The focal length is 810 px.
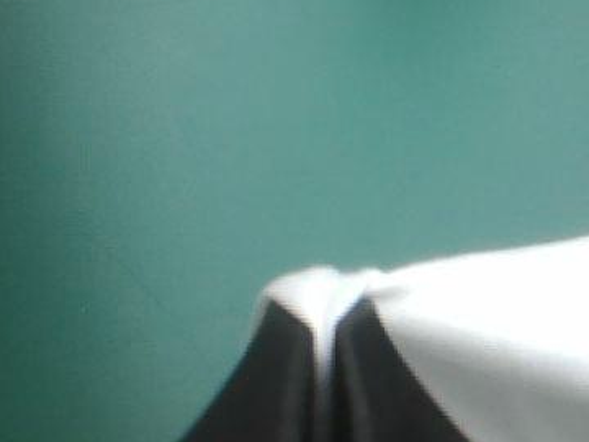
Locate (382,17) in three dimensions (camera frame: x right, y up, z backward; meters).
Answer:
(0.070, 0.164, -0.638)

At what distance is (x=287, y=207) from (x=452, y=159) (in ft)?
0.411

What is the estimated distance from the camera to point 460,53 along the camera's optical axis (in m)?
0.623

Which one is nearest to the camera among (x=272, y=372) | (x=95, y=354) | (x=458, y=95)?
(x=272, y=372)

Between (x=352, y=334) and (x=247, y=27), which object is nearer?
(x=352, y=334)

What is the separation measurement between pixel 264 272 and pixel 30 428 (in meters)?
0.157

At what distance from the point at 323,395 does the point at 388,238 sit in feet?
1.407

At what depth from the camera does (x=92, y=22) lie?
616 millimetres

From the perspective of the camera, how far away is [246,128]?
0.573 m

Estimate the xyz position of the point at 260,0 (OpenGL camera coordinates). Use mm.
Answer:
(-27, 177, -639)

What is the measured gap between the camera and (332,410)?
0.348 ft

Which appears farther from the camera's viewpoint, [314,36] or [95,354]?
[314,36]

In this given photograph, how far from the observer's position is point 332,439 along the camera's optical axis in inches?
4.22

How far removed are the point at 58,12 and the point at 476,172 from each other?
0.340 m

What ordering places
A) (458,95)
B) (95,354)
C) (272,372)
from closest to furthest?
(272,372) < (95,354) < (458,95)

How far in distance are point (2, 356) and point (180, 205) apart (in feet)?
0.454

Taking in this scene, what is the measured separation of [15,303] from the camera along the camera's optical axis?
0.497 metres

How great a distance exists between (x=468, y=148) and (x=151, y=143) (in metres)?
0.225

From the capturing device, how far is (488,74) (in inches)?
24.13

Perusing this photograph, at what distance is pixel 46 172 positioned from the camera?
1.790 feet

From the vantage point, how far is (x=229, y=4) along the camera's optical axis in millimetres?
635

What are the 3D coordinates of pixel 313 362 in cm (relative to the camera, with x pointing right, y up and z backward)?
(0.2, -1.7, -10.1)

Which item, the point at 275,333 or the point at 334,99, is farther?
the point at 334,99
